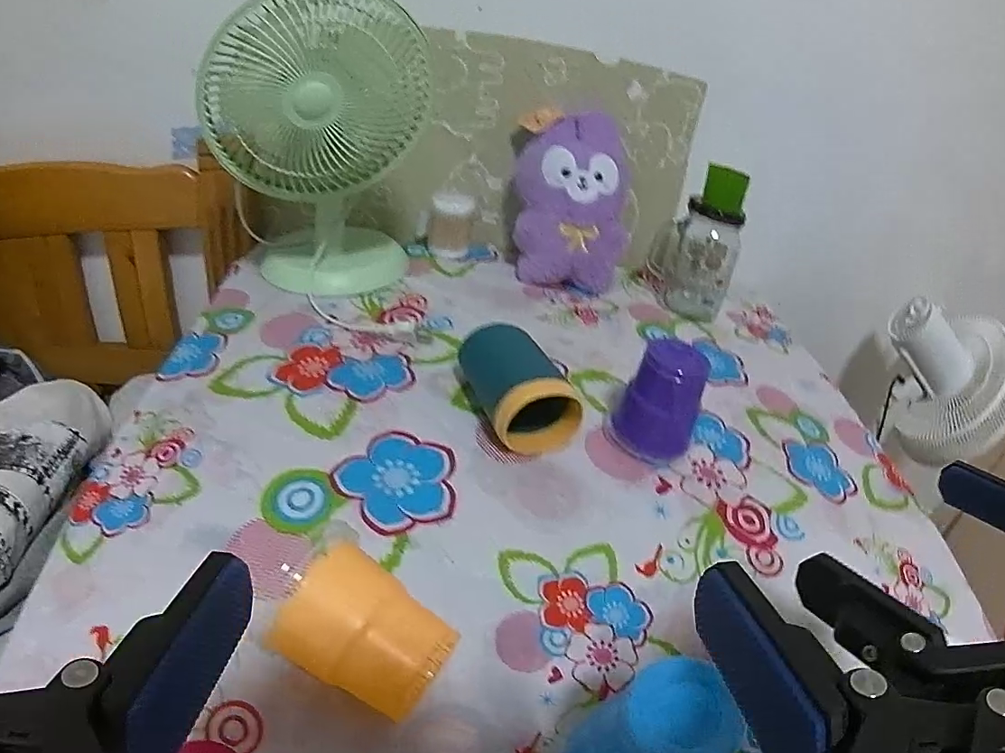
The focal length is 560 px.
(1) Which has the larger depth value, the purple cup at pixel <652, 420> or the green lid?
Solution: The green lid
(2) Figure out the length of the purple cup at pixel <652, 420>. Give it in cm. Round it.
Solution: 9 cm
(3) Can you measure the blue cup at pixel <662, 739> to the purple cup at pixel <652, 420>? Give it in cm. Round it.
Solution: 26 cm
